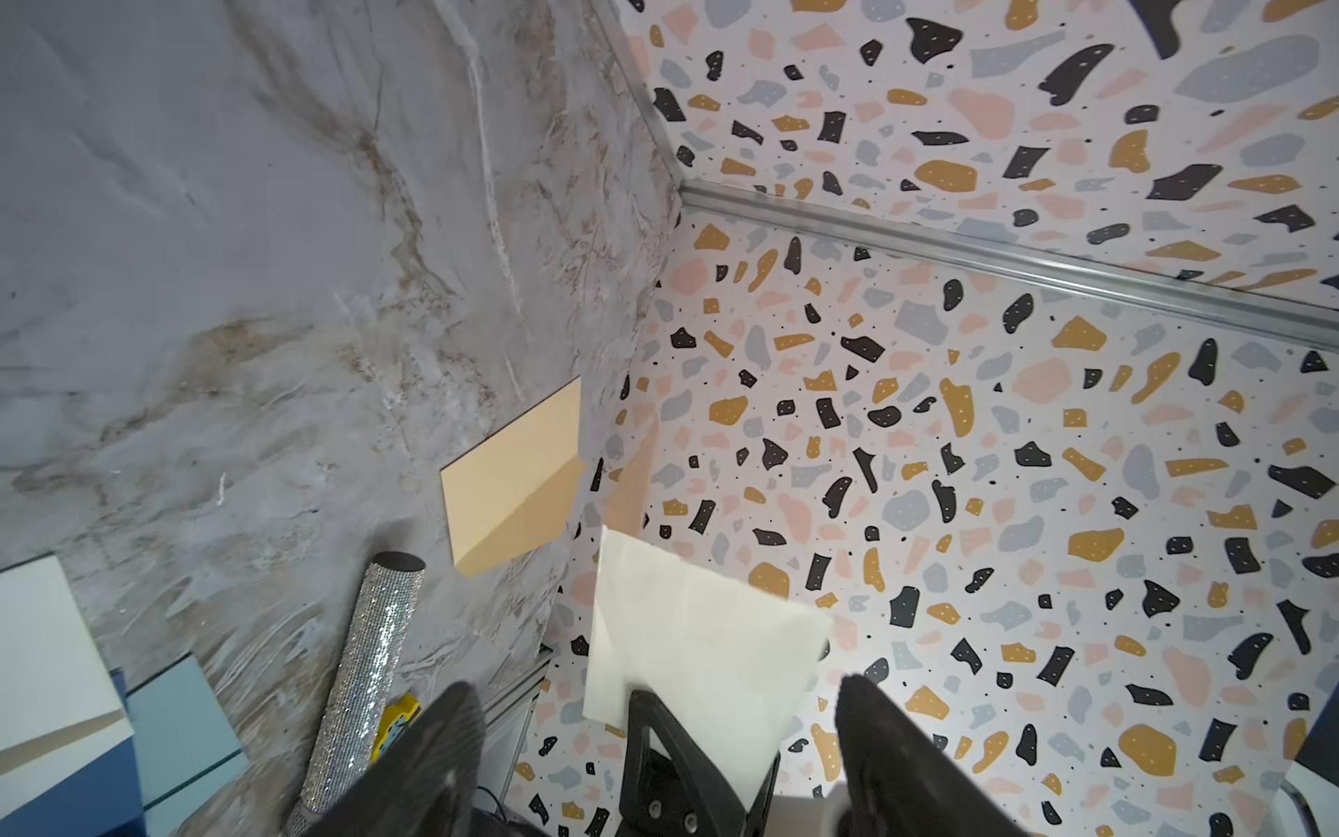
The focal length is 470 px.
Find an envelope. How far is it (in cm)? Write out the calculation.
Position in the image: (694, 637)
Edges: (592, 634), (794, 714)
Size in the image = sqrt((794 - 592)**2 + (714 - 634)**2) = 217 px
True size ~ 9.6 cm
Depth = focal length * true size / size in the image = 470 * 9.6 / 217 = 20.8 cm
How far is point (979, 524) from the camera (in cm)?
63.3
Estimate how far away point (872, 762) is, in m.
0.077
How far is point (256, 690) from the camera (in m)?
0.308
